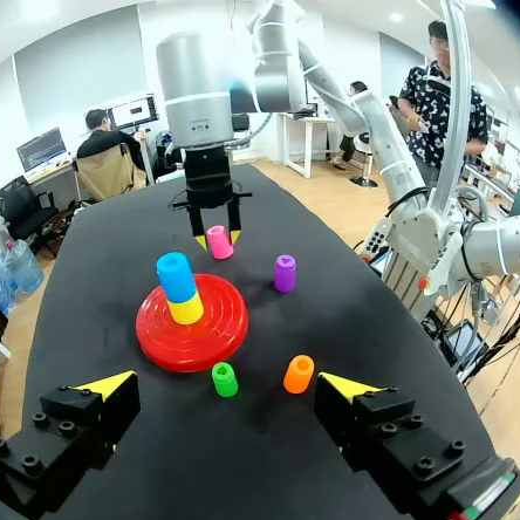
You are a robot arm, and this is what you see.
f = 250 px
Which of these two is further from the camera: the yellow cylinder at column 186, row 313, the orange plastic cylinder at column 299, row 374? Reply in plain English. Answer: Of the yellow cylinder at column 186, row 313 and the orange plastic cylinder at column 299, row 374, the one farther from the camera is the yellow cylinder.
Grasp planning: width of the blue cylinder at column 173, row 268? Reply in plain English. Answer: The true width of the blue cylinder at column 173, row 268 is 4.1 centimeters.
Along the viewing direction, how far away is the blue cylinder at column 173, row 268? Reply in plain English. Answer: From where the picture was taken, the blue cylinder at column 173, row 268 is about 28.5 centimeters away.
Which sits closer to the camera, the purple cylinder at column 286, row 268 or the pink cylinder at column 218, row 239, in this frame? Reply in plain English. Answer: Between the purple cylinder at column 286, row 268 and the pink cylinder at column 218, row 239, the one that comes first in depth is the purple cylinder.
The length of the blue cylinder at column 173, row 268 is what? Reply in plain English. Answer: At full length, the blue cylinder at column 173, row 268 measures close to 6.6 centimeters.
